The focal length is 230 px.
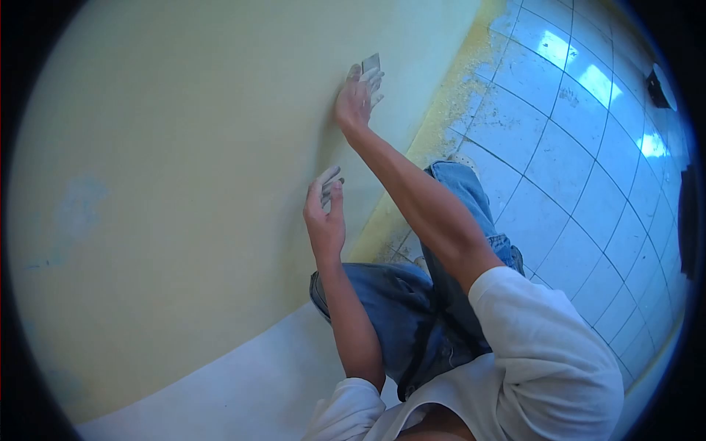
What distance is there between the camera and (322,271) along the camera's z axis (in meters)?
0.38

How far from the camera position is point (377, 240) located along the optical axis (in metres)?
1.06

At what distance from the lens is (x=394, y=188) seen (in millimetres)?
338

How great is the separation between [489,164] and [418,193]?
691 millimetres

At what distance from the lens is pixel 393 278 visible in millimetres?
493

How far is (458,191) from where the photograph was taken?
0.34 m

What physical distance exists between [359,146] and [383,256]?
2.527 ft

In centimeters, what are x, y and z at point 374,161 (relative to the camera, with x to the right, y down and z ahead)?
(3.6, -9.8, 35.5)

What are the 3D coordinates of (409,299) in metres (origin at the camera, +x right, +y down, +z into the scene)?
(0.136, 0.184, 0.501)

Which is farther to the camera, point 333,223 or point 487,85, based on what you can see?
point 487,85

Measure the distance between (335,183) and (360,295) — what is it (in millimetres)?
229

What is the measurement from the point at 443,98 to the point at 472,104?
0.13m

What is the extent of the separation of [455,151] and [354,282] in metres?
0.70

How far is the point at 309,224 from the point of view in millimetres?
381

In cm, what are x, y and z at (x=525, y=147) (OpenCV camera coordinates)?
(70.5, -30.2, 67.9)

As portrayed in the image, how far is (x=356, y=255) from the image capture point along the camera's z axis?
3.721ft

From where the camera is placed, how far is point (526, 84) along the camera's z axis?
598 mm

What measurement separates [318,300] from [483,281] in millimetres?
334

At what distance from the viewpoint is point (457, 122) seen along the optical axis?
0.81 metres
